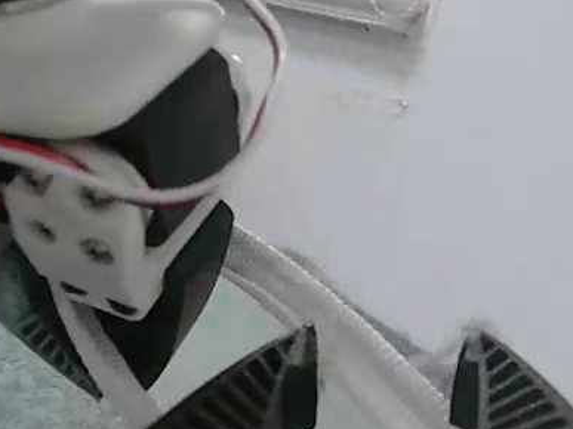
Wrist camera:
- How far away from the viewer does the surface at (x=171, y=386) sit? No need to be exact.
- 42 cm.
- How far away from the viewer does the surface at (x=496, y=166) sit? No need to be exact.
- 48 cm.
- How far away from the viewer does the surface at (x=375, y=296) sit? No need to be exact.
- 57 cm.
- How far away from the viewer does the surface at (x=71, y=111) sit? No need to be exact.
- 11 cm.
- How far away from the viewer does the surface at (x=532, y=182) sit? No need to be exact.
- 46 cm.
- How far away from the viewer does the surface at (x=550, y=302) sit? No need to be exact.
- 44 cm.
